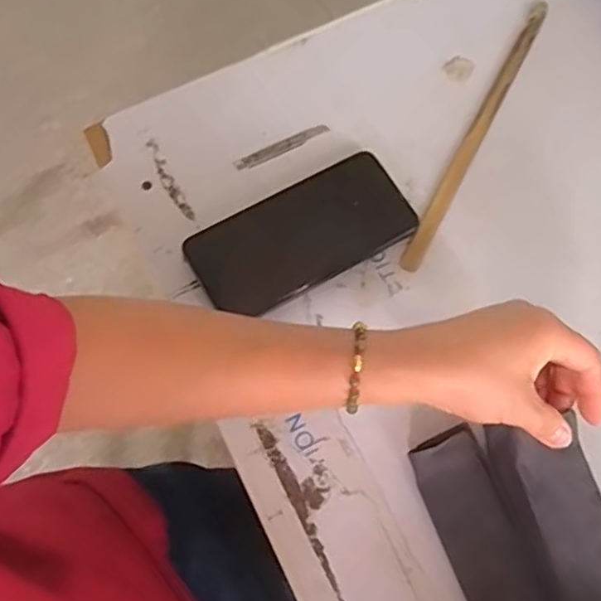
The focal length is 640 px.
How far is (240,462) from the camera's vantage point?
0.438 m

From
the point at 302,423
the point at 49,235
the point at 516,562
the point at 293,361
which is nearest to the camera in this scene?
the point at 293,361

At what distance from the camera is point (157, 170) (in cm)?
51.1

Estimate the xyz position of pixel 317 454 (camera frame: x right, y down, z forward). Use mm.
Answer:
(13, 107, 440)

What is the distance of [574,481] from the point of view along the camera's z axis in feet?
1.276

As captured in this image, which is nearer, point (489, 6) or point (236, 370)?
point (236, 370)

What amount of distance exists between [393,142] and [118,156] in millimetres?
219

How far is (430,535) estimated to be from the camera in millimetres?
418

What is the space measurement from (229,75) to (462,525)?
389 millimetres

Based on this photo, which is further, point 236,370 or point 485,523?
point 485,523

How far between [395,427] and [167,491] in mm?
191

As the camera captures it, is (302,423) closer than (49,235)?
Yes

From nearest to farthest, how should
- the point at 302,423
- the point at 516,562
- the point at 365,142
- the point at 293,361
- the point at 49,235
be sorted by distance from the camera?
the point at 293,361 < the point at 516,562 < the point at 302,423 < the point at 365,142 < the point at 49,235

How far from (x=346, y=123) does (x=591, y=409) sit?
0.932 feet

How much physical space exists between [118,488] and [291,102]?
1.101ft

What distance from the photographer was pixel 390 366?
348 mm

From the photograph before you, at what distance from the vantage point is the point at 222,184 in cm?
51.0

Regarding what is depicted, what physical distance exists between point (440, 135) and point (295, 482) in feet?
0.964

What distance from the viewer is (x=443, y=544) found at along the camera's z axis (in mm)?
415

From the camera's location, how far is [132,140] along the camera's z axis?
51.9 centimetres

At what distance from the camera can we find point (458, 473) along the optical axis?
0.418m

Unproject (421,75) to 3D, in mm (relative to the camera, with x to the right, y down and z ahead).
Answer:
(101, -187, 534)

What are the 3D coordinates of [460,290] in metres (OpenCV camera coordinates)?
(0.120, -0.007, 0.473)
